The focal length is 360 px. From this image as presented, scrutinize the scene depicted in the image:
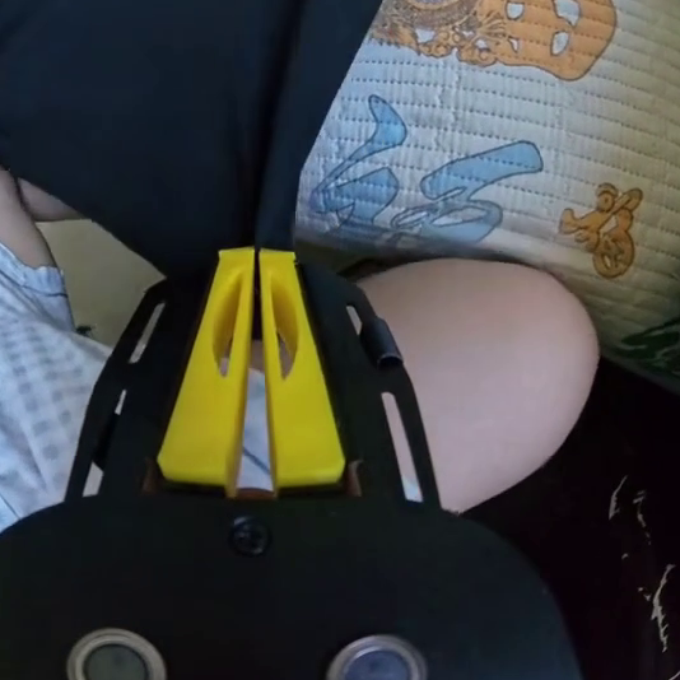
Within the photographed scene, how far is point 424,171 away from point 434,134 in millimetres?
21

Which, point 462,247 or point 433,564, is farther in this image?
point 462,247

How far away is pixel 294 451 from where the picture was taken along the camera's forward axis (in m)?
0.067

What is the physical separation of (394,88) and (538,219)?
10.8cm

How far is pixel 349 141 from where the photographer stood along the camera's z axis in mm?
189

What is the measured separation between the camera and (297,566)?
4.9cm

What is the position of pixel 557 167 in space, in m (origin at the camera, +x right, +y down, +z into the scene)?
(0.122, -0.083, 0.162)

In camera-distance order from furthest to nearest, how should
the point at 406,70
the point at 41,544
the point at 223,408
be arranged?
the point at 406,70, the point at 223,408, the point at 41,544

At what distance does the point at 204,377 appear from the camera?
74 millimetres

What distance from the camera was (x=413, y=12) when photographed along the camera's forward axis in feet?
0.490

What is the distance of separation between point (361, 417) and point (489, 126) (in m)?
0.172

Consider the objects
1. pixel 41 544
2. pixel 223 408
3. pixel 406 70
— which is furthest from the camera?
pixel 406 70

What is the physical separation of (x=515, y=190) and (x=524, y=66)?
0.069 metres

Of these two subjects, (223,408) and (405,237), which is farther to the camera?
(405,237)

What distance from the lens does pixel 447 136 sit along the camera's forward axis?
17.2 centimetres

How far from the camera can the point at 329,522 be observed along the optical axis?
54 mm

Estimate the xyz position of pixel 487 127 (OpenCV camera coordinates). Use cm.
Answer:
(8.5, -10.7, 16.5)

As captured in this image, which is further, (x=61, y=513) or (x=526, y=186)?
(x=526, y=186)

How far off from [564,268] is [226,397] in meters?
0.198

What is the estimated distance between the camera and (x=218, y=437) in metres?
0.066

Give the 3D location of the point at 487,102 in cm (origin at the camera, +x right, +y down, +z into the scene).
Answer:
(8.6, -12.0, 16.0)

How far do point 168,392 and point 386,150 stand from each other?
0.177 metres

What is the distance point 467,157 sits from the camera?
173 mm
